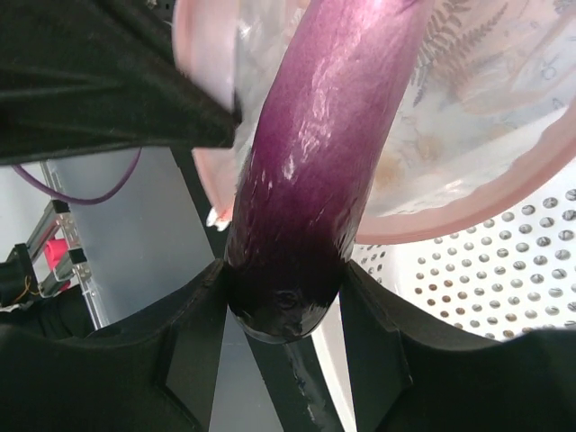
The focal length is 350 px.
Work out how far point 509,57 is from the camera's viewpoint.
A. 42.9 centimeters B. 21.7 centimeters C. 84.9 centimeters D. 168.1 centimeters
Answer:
B
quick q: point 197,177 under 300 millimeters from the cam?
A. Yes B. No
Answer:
B
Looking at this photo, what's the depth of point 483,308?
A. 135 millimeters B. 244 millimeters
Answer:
B
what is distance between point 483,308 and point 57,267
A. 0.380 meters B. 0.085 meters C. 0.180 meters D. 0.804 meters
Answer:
D
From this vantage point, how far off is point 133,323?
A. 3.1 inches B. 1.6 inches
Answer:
A
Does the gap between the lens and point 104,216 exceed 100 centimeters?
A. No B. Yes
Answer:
A
